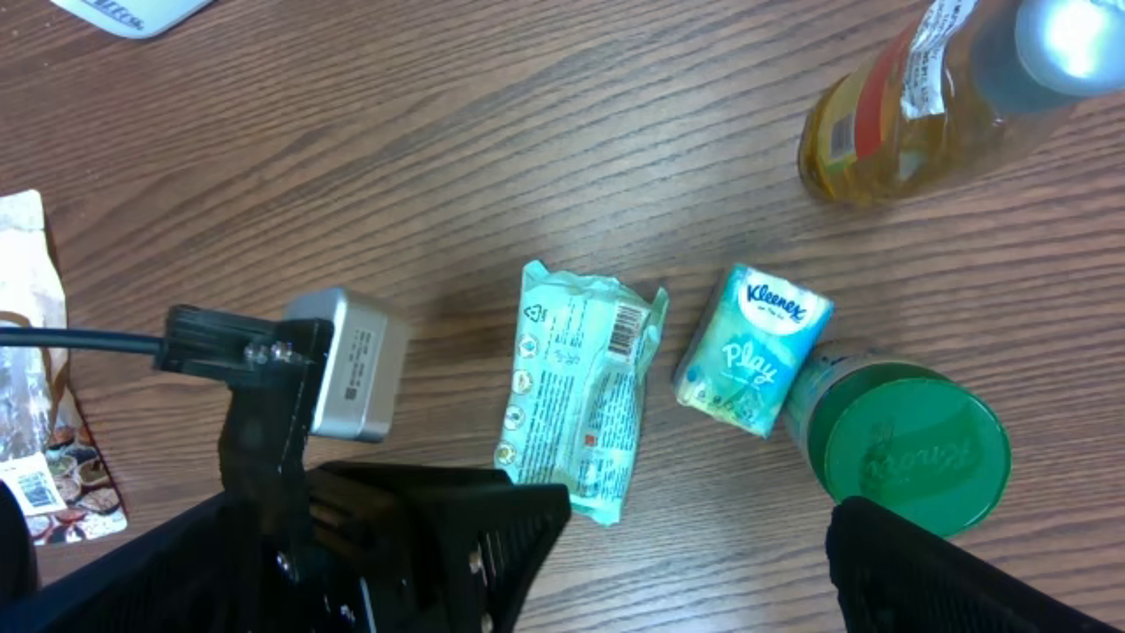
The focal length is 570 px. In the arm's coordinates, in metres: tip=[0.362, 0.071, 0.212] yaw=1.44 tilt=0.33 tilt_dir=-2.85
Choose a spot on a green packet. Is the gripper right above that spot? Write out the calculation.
Green packet: at (587, 331)
Where the gripper would land: (614, 334)
Error right in the picture ≈ -0.013 m
Error up in the picture ≈ 0.001 m
Picture right, in the arm's axes = (cos(yaw), sin(yaw)) = (cos(1.44), sin(1.44)) = (0.130, 0.991)
Picture up, in the arm's axes = (-sin(yaw), cos(yaw)) = (-0.991, 0.130)
Move = error right × picture right + error up × picture up = -0.013 × (0.130, 0.991) + 0.001 × (-0.991, 0.130) = (-0.003, -0.013) m
Target = tip + move = (0.362, 0.071) + (-0.003, -0.013) = (0.359, 0.058) m
Distance to move = √((-0.003)² + (-0.013)²) = 0.013 m
Lined up (within 0.02 m)? 0.013 < 0.02, so yes
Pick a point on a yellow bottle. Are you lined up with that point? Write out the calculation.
Yellow bottle: at (946, 108)
Where the gripper would land: (614, 334)
Error right in the picture ≈ 0.096 m
Error up in the picture ≈ 0.084 m
Picture right, in the arm's axes = (cos(yaw), sin(yaw)) = (cos(1.44), sin(1.44)) = (0.130, 0.991)
Picture up, in the arm's axes = (-sin(yaw), cos(yaw)) = (-0.991, 0.130)
Move = error right × picture right + error up × picture up = 0.096 × (0.130, 0.991) + 0.084 × (-0.991, 0.130) = (-0.071, 0.106) m
Target = tip + move = (0.362, 0.071) + (-0.071, 0.106) = (0.291, 0.177) m
Distance to move = √((-0.071)² + 0.106²) = 0.128 m
Lined up (within 0.02 m)? 0.128 ≥ 0.02, so no
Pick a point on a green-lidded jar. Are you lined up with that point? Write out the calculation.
Green-lidded jar: at (900, 438)
Where the gripper would land: (614, 334)
Error right in the picture ≈ 0.111 m
Error up in the picture ≈ -0.026 m
Picture right, in the arm's axes = (cos(yaw), sin(yaw)) = (cos(1.44), sin(1.44)) = (0.130, 0.991)
Picture up, in the arm's axes = (-sin(yaw), cos(yaw)) = (-0.991, 0.130)
Move = error right × picture right + error up × picture up = 0.111 × (0.130, 0.991) + (-0.026) × (-0.991, 0.130) = (0.040, 0.107) m
Target = tip + move = (0.362, 0.071) + (0.040, 0.107) = (0.402, 0.178) m
Distance to move = √(0.040² + 0.107²) = 0.114 m
Lined up (within 0.02 m)? 0.114 ≥ 0.02, so no
